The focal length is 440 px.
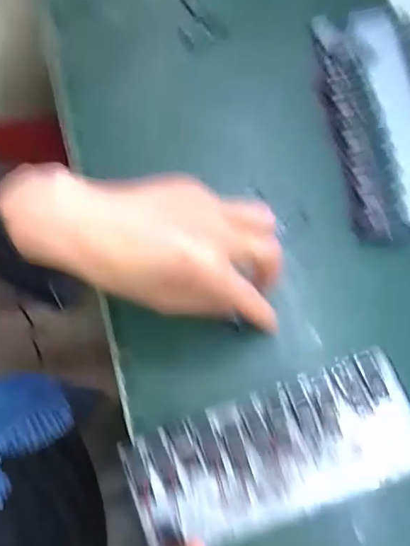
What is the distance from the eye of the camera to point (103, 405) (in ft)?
1.538

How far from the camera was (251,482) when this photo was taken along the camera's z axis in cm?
27.6

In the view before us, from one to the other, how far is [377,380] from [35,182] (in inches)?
10.07

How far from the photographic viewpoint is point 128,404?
1.009 ft

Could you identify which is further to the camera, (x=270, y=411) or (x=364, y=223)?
(x=364, y=223)

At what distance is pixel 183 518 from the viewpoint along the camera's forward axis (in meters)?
0.260

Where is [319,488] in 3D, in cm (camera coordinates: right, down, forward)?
(7.7, 14.6, 27.3)

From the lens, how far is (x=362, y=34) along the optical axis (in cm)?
43.6

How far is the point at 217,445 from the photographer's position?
0.937ft

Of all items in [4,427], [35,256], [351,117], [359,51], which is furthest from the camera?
[359,51]

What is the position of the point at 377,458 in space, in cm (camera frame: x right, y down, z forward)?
(11.7, 12.7, 28.0)

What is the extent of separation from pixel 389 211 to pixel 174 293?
0.190 m

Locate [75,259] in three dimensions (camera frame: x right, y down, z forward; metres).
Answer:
(-0.077, -0.005, 0.266)

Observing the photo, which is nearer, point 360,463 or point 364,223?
point 360,463

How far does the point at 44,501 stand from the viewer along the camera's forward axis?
36.4 centimetres

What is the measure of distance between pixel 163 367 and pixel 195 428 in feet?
0.181

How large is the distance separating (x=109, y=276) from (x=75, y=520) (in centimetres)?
25.0

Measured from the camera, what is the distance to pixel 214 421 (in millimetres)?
292

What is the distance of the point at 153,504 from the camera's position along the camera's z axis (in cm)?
26.7

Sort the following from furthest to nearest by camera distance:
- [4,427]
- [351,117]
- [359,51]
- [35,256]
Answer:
1. [359,51]
2. [351,117]
3. [4,427]
4. [35,256]

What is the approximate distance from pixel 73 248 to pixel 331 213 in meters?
0.204

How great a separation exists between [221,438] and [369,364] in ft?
0.382
